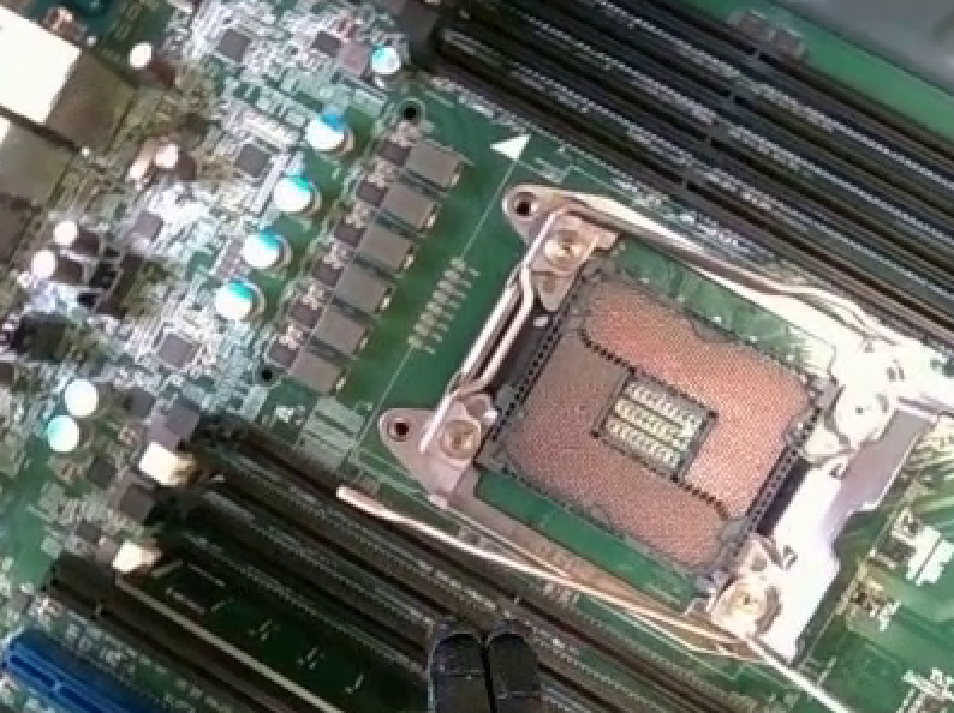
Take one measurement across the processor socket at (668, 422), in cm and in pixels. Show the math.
Actual size ~ 8.5 cm
Edge pixels: (484, 330), (854, 515)
Size in pixels = sqrt((854 - 484)**2 + (515 - 330)**2) = 414 px
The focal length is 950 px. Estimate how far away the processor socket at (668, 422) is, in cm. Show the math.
Distance from the camera = focal length * actual size / size in pixels = 950 * 8.5 / 414 = 19.5 cm
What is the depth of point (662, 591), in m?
0.203
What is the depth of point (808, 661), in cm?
20.1
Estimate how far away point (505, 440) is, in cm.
20.5
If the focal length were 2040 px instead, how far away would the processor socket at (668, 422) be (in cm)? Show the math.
Distance from the camera = focal length * actual size / size in pixels = 2040 * 8.5 / 414 = 41.9 cm
